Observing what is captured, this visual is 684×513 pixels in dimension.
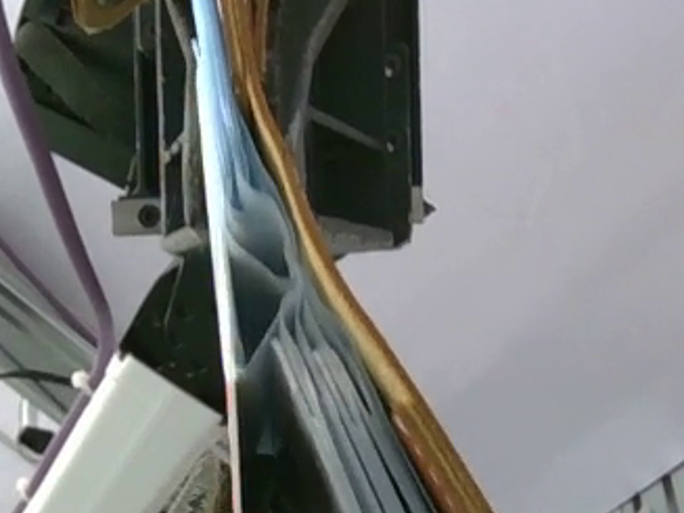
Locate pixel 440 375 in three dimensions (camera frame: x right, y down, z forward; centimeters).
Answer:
(7.8, 9.7, 73.1)

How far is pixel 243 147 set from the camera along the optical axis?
111mm

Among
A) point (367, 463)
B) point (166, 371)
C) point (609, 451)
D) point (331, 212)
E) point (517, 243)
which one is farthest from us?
point (609, 451)

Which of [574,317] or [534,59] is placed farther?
[574,317]

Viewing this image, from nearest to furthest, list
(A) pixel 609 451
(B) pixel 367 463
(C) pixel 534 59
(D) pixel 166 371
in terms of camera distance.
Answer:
(B) pixel 367 463
(D) pixel 166 371
(C) pixel 534 59
(A) pixel 609 451

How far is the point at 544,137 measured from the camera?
64.9 cm

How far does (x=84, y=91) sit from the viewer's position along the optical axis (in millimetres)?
307

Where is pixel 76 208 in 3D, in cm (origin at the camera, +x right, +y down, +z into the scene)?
(-21.5, -3.8, 72.2)

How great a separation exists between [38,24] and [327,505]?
0.243 metres

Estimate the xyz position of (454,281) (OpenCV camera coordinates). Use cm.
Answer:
(8.4, 2.0, 70.0)

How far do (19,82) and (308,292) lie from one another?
0.249 metres

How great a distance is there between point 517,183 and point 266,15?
19.52 inches

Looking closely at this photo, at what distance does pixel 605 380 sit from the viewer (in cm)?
71.0

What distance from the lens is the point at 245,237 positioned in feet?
0.357

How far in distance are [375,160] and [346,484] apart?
4.79 inches

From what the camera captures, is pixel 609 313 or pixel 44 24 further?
pixel 609 313

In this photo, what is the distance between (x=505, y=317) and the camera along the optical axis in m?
0.704

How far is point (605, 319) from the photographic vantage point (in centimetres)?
69.1

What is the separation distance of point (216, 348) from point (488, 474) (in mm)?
470

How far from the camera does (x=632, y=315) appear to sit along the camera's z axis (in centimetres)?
68.6

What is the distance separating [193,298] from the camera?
0.334m

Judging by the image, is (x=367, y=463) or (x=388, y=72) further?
(x=388, y=72)

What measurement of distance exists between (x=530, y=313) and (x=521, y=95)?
16.4 cm
